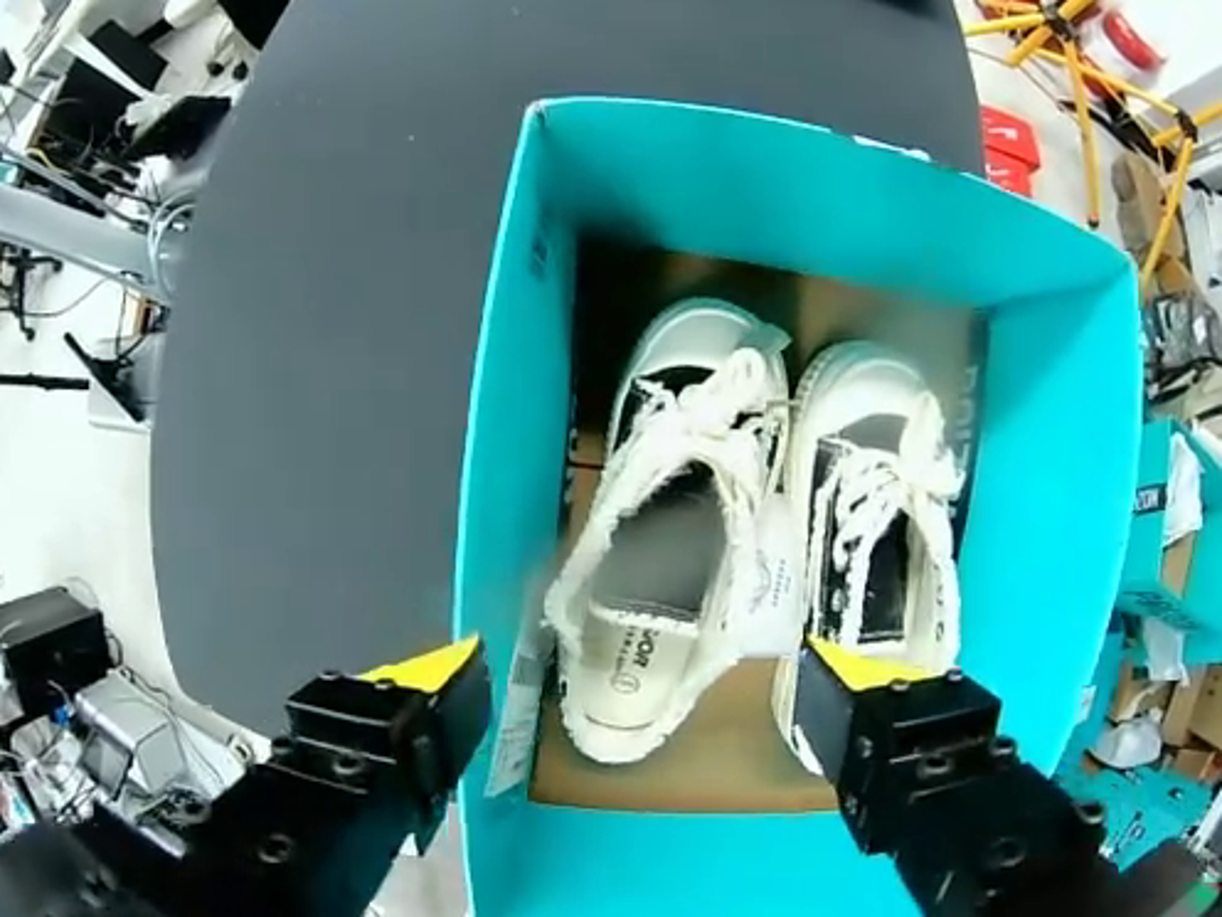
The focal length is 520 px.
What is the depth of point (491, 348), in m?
0.158
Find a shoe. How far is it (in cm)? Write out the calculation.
Location: (659, 573)
Opposite edges: (593, 507), (758, 566)
Apparent span = sqrt((758 - 593)**2 + (566 - 507)**2) = 175 px
Physical span ~ 7.5 cm
Depth = focal length * physical span / apparent span = 520 * 7.5 / 175 = 22.3 cm
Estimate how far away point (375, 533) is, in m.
0.311
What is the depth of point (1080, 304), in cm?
20.0
